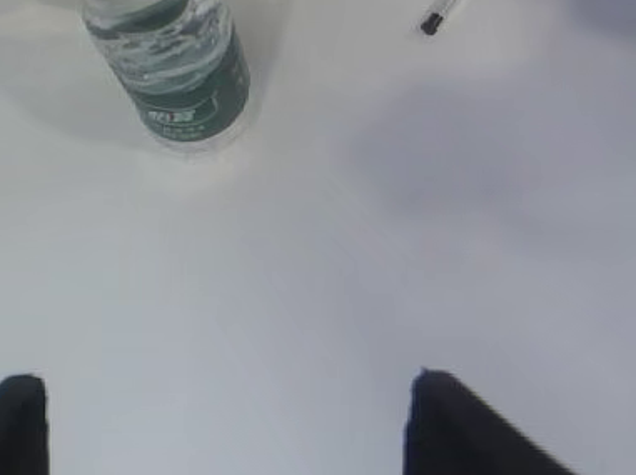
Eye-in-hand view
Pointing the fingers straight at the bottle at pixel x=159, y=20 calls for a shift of 0.9 inches left and 1.2 inches up.
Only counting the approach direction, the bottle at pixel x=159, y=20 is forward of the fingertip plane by 8.7 inches.
